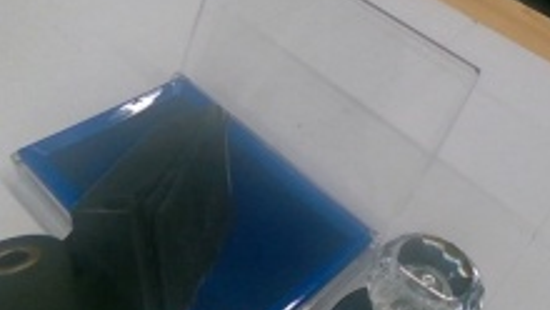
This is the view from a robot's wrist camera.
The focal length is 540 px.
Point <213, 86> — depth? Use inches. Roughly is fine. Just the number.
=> 11
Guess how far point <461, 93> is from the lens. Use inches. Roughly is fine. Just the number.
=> 8
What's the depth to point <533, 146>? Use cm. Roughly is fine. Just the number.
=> 30
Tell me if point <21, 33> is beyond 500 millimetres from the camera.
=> No
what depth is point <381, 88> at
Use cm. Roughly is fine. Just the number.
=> 22
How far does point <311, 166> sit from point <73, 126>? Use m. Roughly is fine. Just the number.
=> 0.11
